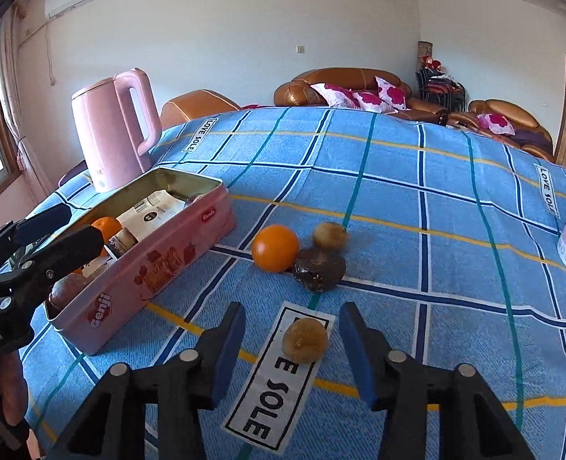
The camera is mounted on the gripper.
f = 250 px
depth excess of point <452, 262> over point <339, 367>	47 mm
depth separation point <162, 233> to point <408, 62>	2665 mm
point <309, 123> depth (from camera)	365 mm
point <339, 367> → point <452, 262> length	130 mm
point <483, 291> observed depth	139 mm
camera range to point <351, 168>	291 mm
